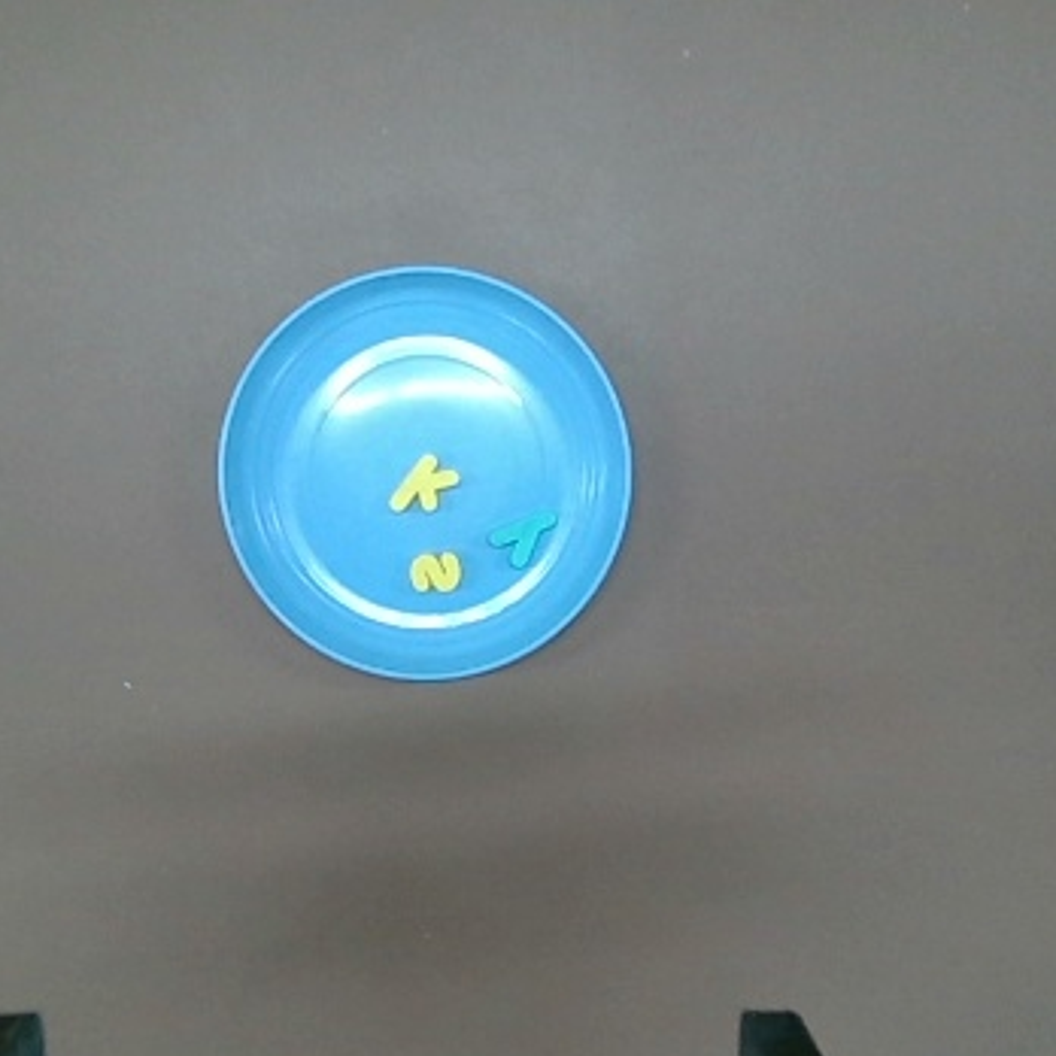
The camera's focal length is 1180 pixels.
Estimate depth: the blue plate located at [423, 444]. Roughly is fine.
0.58 meters
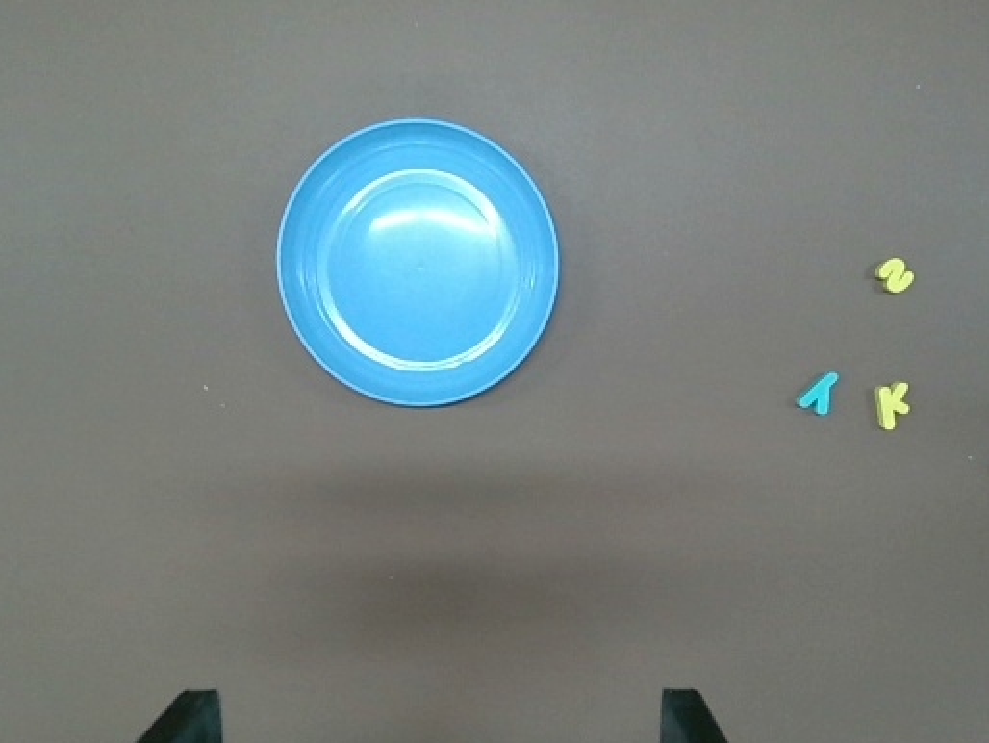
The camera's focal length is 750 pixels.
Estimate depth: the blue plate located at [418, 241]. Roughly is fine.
0.53 meters
